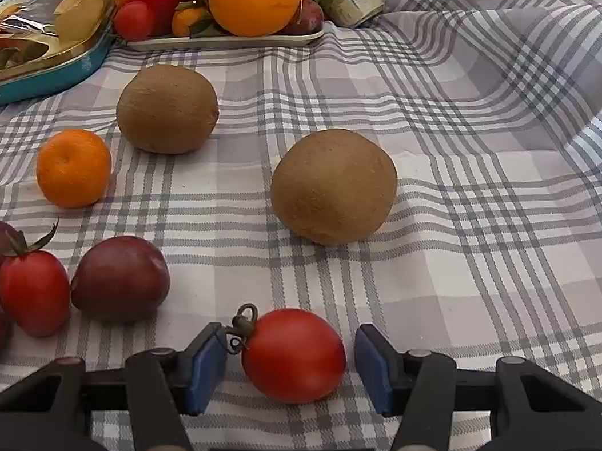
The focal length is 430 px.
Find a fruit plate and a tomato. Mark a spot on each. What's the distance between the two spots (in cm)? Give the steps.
Fruit plate: at (227, 41), depth ≈ 32.6 cm
Tomato: at (294, 355), depth ≈ 13.7 cm
Difference across the image ≈ 20.4 cm
Depth difference = 32.6 - 13.7 = 18.9 cm
Distance = √(difference across the image² + depth difference²) = √(20.4² + 18.9²) = 27.8 cm
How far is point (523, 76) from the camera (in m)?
0.253
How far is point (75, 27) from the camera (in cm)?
29.5
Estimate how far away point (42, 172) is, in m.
0.195
